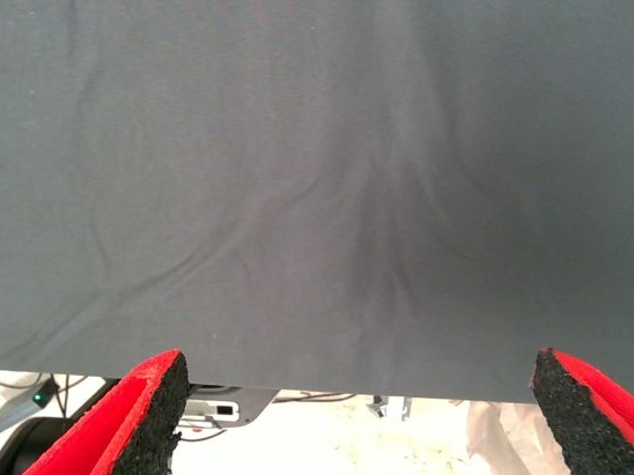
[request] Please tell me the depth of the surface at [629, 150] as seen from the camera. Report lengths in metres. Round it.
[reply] The surface at [629, 150] sits about 0.21 metres away.
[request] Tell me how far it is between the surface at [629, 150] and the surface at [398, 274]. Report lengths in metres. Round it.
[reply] They're about 0.13 metres apart.
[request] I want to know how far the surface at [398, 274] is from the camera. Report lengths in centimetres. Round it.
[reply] Approximately 24 centimetres.
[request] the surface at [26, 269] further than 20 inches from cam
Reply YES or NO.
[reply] NO
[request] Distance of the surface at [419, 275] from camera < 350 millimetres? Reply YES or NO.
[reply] YES
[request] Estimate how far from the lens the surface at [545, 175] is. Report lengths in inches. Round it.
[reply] The surface at [545, 175] sits about 9 inches away.
